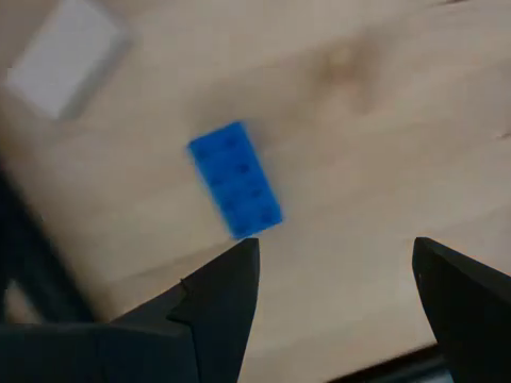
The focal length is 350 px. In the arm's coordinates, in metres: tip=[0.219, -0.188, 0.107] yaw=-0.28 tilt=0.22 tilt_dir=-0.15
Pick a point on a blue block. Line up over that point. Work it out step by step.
Blue block: at (235, 194)
Spot straight below the gripper: (274, 163)
Error right in the image: about -0.027 m
Error up in the image: about -0.014 m
Image right, in the arm's axes = (cos(yaw), sin(yaw)) = (cos(-0.28), sin(-0.28)) = (0.961, -0.276)
Image up, in the arm's axes = (-sin(yaw), cos(yaw)) = (0.276, 0.961)
Move = error right * image right + error up * image up = -0.027 * (0.961, -0.276) + (-0.014) * (0.276, 0.961) = (-0.030, -0.006) m
Target = tip + move = (0.219, -0.188) + (-0.030, -0.006) = (0.189, -0.194) m
Distance to move = sqrt((-0.030)^2 + (-0.006)^2) = 0.031 m
Lined up already (within 0.02 m)? 0.031 >= 0.02, so no
